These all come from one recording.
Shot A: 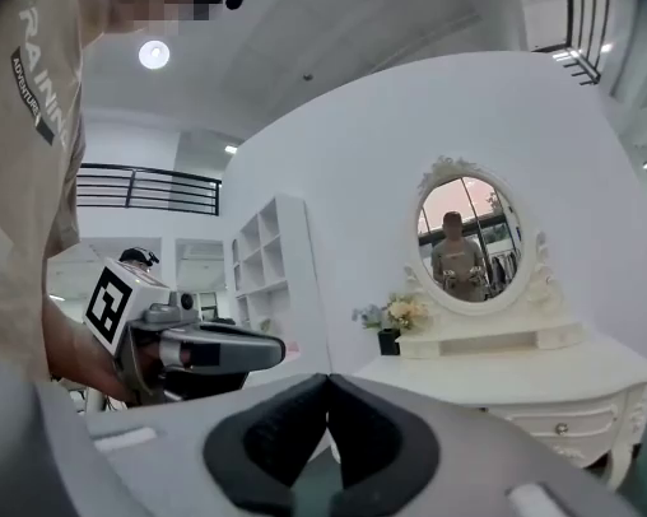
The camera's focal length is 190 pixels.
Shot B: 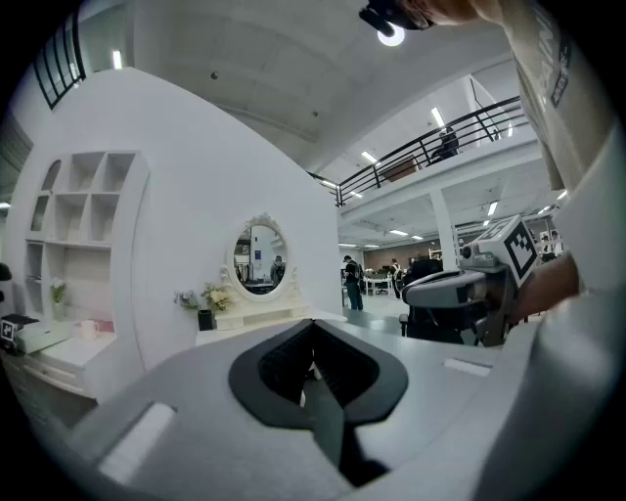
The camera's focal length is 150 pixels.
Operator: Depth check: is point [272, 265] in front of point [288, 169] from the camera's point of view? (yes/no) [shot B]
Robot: yes
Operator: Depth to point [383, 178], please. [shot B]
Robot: 3.60m
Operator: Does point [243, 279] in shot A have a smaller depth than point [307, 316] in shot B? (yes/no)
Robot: no
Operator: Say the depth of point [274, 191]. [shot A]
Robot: 1.98m
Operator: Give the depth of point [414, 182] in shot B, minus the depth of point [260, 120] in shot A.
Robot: -1.40m
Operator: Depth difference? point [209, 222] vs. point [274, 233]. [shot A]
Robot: 1.64m
